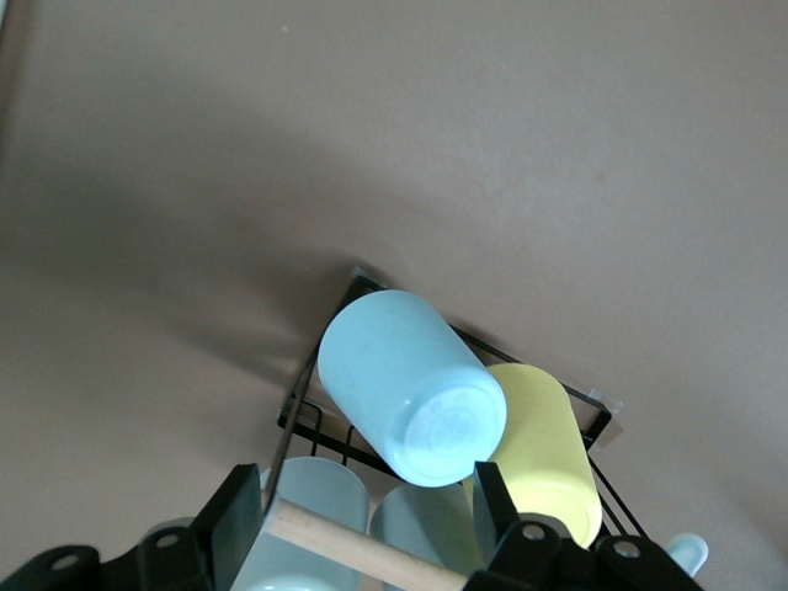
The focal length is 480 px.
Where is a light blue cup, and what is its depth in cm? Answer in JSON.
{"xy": [411, 387], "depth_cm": 19.8}
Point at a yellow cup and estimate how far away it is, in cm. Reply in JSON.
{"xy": [539, 456], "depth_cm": 21.9}
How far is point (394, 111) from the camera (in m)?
0.31
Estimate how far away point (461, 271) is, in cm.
34.3
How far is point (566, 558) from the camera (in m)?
0.11
